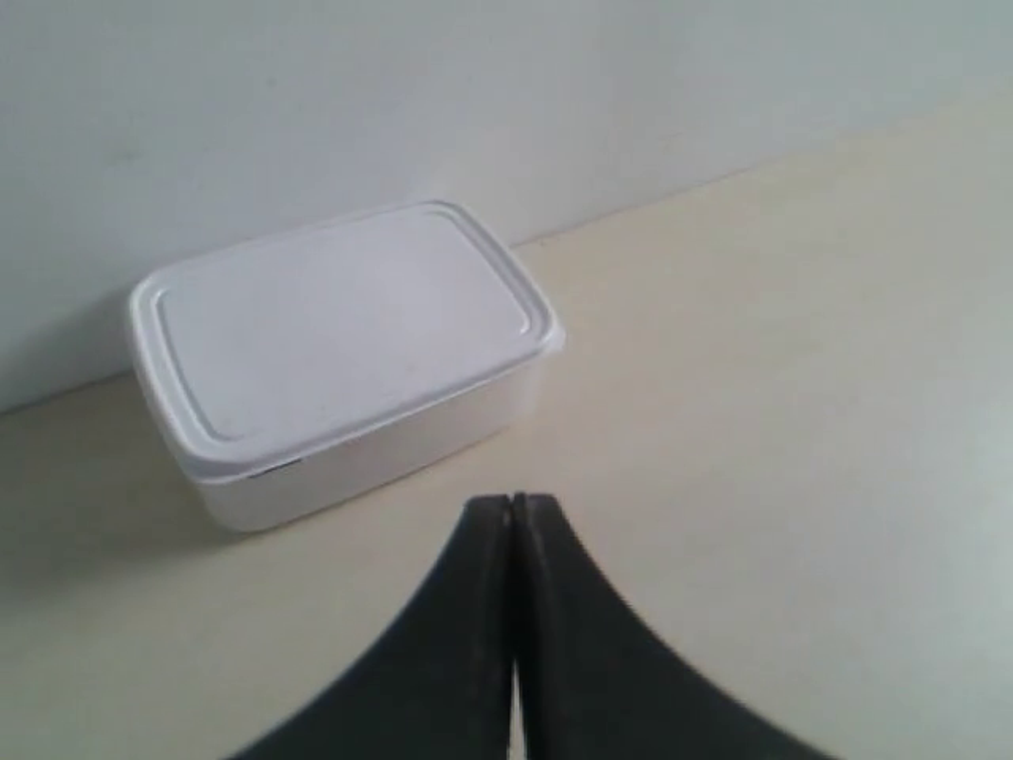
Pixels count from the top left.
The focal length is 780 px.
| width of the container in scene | 18.9 cm |
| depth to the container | 36.4 cm |
